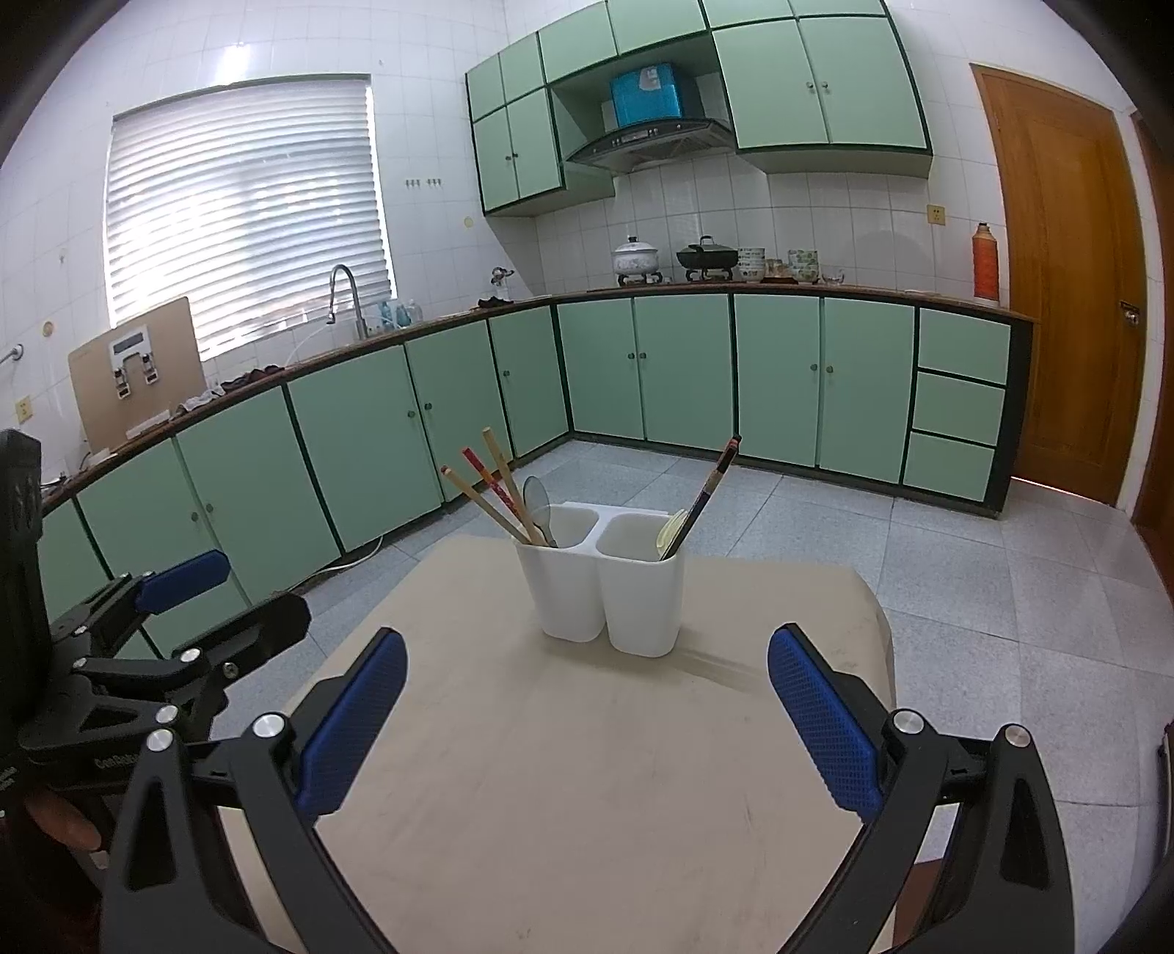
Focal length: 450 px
Q1. Suppose a robot must pull the sink tap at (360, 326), not push it, so it ends up further off-centre in the image. Which side of the sink tap should the gripper hold, left or right?
1) right
2) left
A1. 2)

Q2. If you pull the sink tap toward the centre of the photo, on which side of it are you, left or right?
1) left
2) right
A2. 2)

